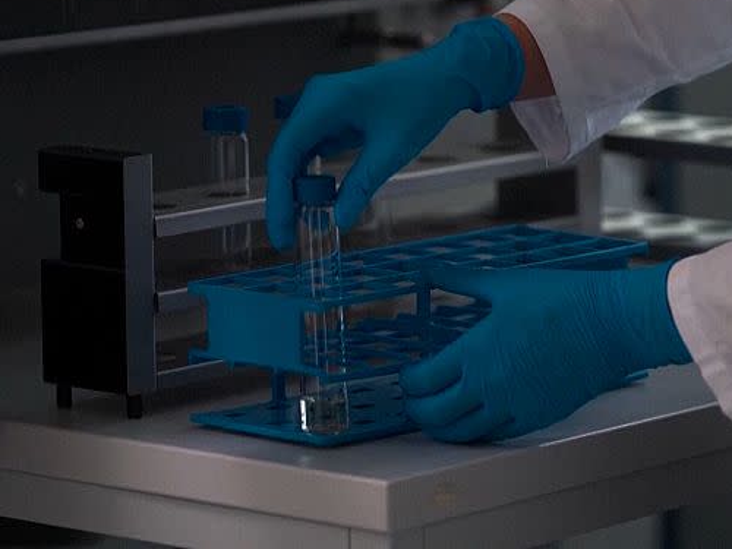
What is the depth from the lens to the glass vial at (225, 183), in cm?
243.0
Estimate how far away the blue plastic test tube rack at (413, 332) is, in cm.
218.6
